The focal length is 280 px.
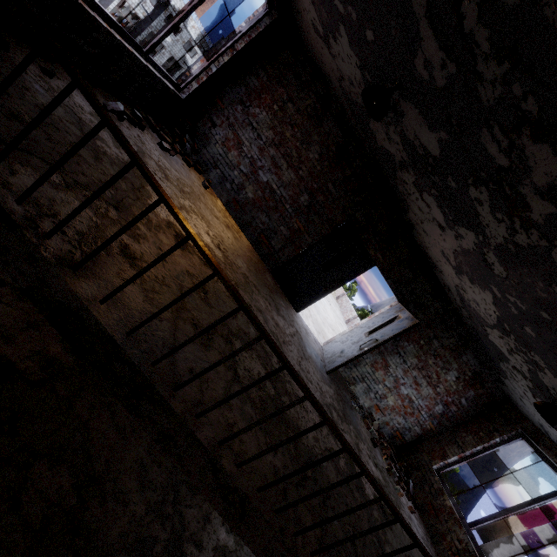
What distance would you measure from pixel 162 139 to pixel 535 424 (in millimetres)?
9947

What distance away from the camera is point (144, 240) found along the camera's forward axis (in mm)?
2732

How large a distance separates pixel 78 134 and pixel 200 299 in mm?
2048

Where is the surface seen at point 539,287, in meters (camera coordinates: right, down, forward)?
(3.00, 0.11, 3.21)

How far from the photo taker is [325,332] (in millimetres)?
8758

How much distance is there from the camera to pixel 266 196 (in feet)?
20.8

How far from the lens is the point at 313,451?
11.0 feet

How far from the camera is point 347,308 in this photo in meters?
18.2

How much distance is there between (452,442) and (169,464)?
269 inches

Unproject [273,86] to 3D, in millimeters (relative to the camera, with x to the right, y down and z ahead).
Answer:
(-99, -3989, 5789)

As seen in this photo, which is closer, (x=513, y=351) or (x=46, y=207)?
(x=46, y=207)

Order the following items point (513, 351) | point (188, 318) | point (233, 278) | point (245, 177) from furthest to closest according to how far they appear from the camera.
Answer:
point (245, 177)
point (513, 351)
point (233, 278)
point (188, 318)

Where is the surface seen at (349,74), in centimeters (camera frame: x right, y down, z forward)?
(113, -324, 442)

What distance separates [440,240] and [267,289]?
132 inches

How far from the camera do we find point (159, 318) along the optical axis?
229 centimetres

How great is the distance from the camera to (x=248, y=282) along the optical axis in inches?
191

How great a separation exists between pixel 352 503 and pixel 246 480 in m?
2.23

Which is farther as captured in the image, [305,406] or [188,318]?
[305,406]

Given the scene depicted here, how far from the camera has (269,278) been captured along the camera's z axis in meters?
6.30

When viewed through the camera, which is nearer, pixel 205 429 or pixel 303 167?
pixel 205 429

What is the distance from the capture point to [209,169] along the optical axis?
6.29 m

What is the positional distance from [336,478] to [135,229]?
12.2 feet

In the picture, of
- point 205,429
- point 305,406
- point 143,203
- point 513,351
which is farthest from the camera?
point 513,351
